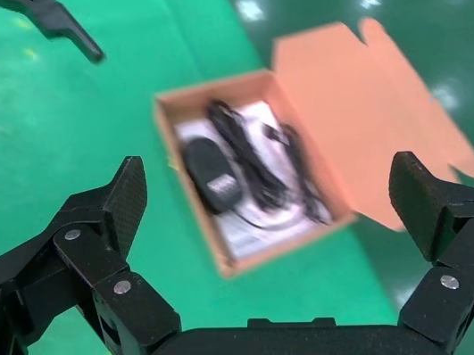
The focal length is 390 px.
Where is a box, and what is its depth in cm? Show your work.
Position in the image: (344, 89)
Edge pixels: (276, 42), (353, 219)
Size in pixels = √((353 - 276)² + (219 - 42)²) = 193 px
Actual size ≈ 28.1 cm
Distance = focal length · actual size / size in pixels = 390 · 28.1 / 193 = 56.8 cm
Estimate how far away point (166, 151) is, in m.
0.53
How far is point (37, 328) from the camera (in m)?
0.10
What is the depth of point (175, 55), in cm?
61.2
